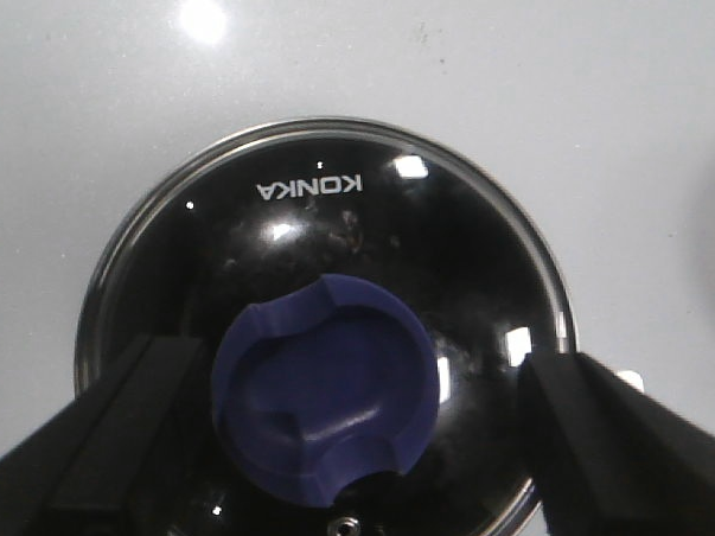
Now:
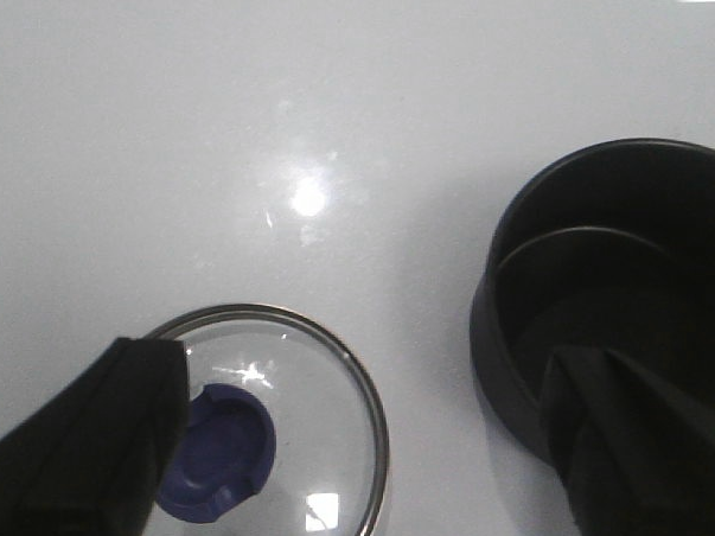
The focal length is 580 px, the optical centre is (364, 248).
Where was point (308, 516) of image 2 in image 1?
out of view
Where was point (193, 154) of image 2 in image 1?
out of view
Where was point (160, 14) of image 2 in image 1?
out of view
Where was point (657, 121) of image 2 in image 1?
[396, 21]
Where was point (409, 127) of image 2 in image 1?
[64, 78]
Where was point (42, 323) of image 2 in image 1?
out of view
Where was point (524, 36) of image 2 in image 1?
out of view
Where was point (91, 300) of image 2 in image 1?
out of view
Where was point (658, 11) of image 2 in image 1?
out of view
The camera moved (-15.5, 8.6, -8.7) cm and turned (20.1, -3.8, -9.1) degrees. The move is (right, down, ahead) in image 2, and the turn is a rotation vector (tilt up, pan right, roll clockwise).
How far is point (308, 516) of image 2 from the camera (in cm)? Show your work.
Match in image 1: out of view, so can't triangulate
Depth by eye: about 31.2 cm
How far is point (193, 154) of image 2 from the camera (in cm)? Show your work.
Match in image 1: out of view, so can't triangulate
Depth by eye: about 39.8 cm
